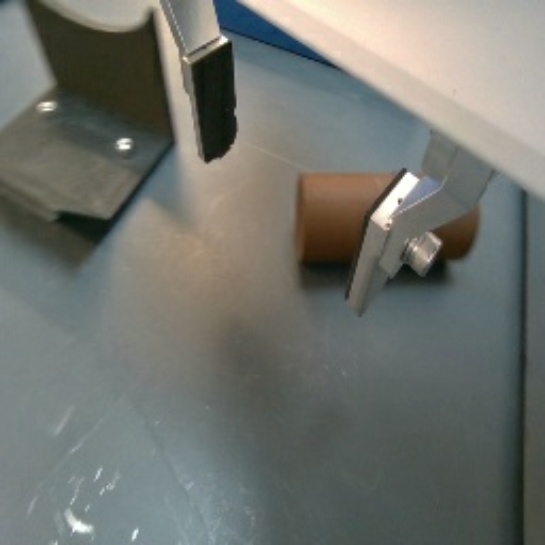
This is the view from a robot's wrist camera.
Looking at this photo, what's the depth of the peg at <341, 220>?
18.1 centimeters
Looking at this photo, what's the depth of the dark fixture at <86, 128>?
25.2 centimeters
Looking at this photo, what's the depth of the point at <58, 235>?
21.4 centimeters
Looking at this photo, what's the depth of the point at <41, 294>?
19.4 centimeters
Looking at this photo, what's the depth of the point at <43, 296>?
19.3 centimeters
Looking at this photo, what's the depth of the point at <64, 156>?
23.7 centimeters
